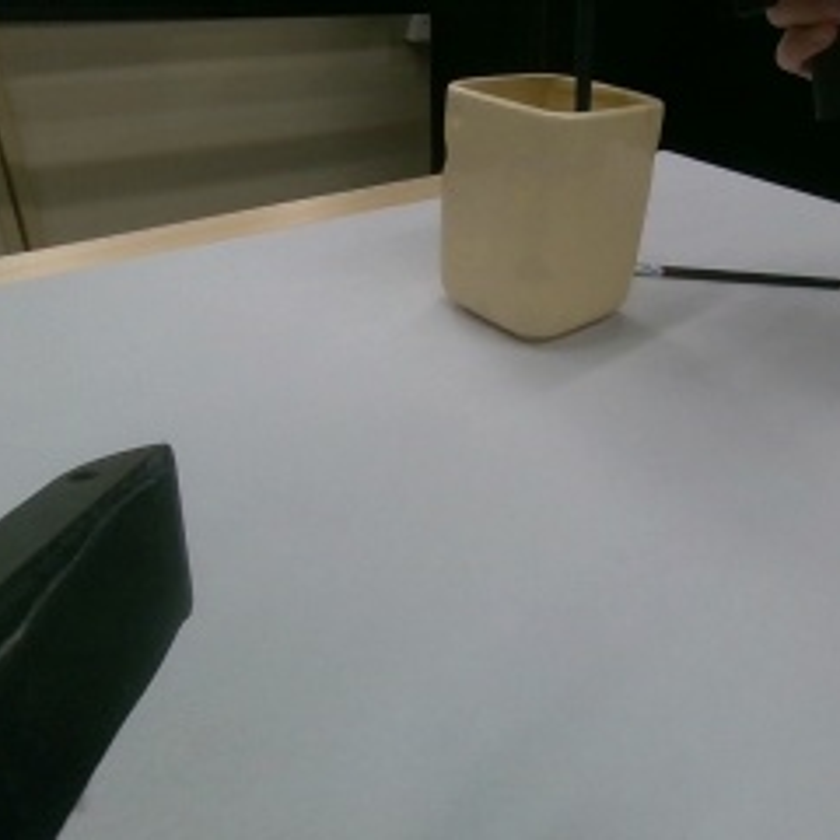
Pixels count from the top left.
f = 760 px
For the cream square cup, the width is 9.8 centimetres.
